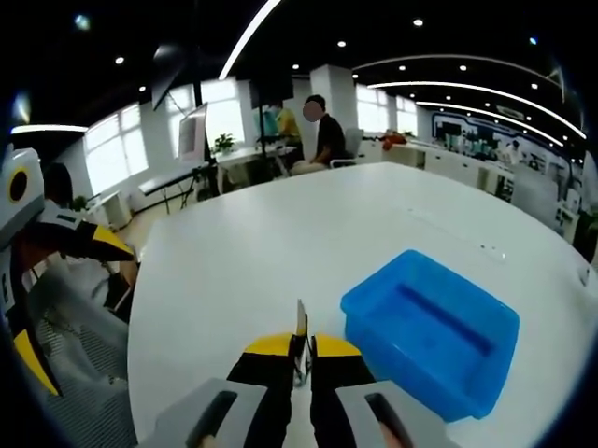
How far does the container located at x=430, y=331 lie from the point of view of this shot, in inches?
6.3in
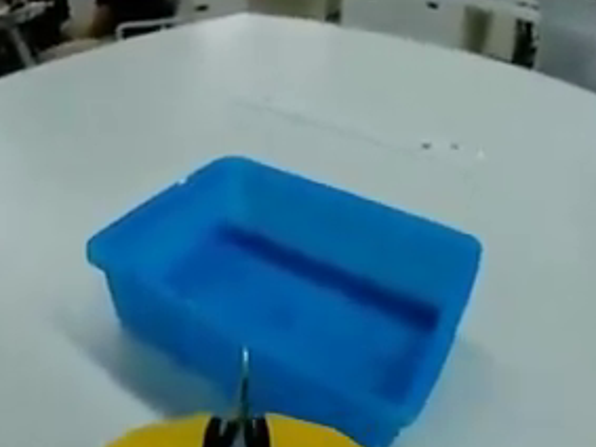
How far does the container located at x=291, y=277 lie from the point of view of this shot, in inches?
10.5in
